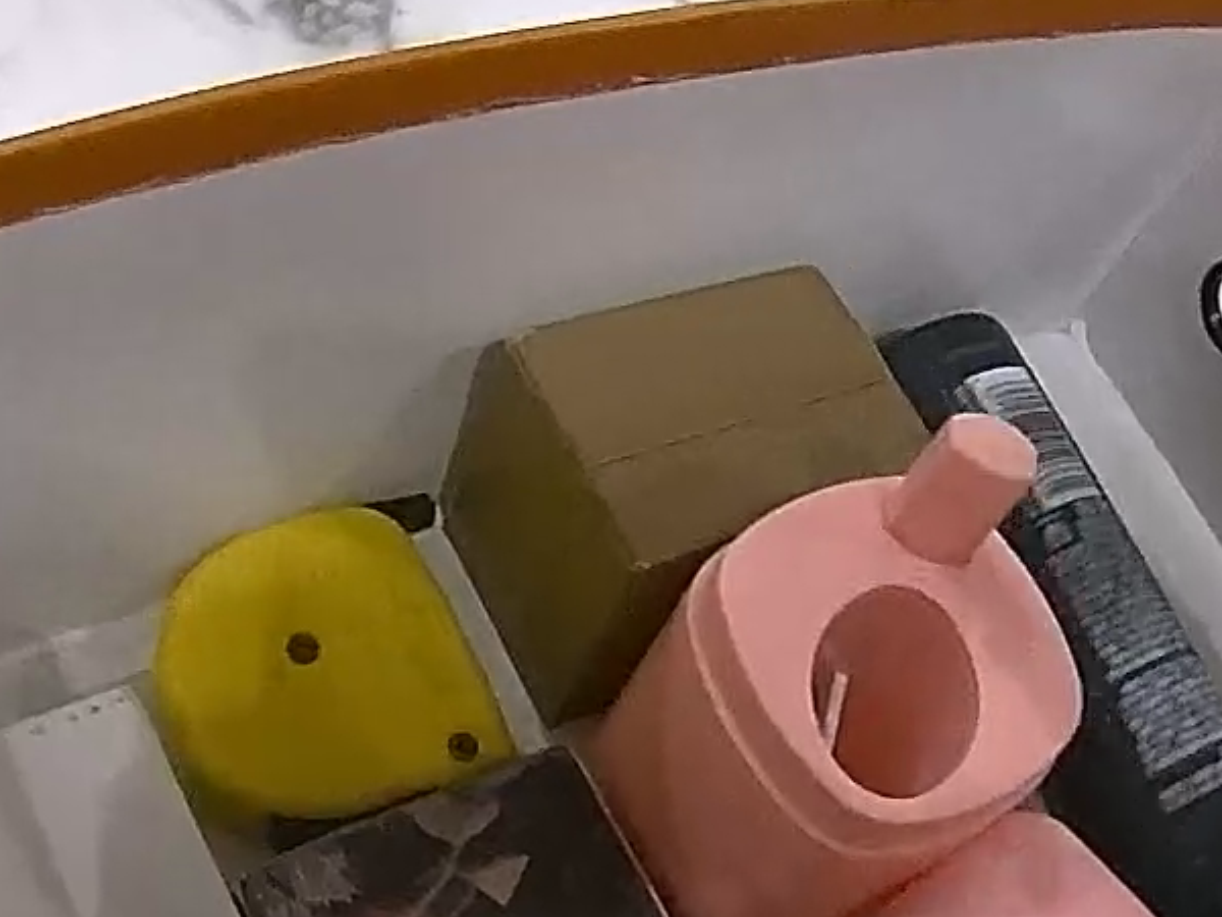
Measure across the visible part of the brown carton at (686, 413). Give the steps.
Real size ≈ 7.8 cm
Edge pixels: (471, 585), (836, 294)
Size in pixels = √((836 - 471)² + (585 - 294)²) = 467 px
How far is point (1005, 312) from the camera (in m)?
0.32
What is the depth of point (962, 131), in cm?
23.8
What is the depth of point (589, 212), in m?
0.21
